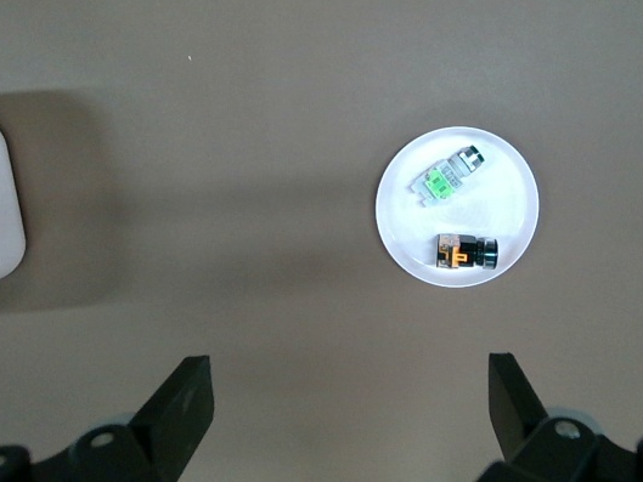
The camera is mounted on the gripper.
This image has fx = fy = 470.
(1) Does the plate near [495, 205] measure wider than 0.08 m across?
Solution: Yes
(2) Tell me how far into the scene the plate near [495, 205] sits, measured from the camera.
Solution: ~54.2 cm
